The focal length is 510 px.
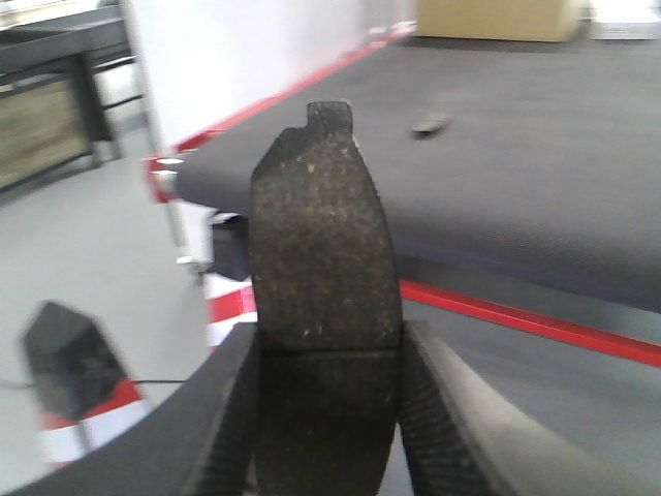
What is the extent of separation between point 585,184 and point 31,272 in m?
2.232

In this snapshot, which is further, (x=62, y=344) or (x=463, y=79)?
(x=463, y=79)

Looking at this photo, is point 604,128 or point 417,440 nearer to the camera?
point 417,440

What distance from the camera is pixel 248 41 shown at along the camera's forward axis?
1.340m

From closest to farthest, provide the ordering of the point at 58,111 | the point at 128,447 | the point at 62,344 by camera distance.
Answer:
the point at 128,447 < the point at 62,344 < the point at 58,111

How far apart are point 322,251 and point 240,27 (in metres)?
1.349

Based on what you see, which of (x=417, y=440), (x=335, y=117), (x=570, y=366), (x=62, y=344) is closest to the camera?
(x=417, y=440)

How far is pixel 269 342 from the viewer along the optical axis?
0.111 m

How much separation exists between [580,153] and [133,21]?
4.145ft

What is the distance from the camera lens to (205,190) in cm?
93.4

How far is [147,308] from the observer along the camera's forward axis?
193.6 centimetres

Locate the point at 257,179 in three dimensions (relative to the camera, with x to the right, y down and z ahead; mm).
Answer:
(-17, -12, 118)

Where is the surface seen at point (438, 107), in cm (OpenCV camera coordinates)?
(22.5, -25.5, 105.6)

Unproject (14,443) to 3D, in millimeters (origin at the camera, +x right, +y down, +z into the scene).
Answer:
(-883, 598, 1440)

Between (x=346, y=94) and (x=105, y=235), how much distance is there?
1707 millimetres

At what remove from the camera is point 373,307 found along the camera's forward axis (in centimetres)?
11.1

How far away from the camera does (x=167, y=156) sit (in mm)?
988

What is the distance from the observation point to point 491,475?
62 millimetres

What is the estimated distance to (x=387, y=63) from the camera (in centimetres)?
140.0

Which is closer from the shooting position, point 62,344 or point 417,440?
point 417,440

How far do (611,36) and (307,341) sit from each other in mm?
1593

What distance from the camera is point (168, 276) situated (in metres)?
2.102

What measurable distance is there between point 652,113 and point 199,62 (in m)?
1.122
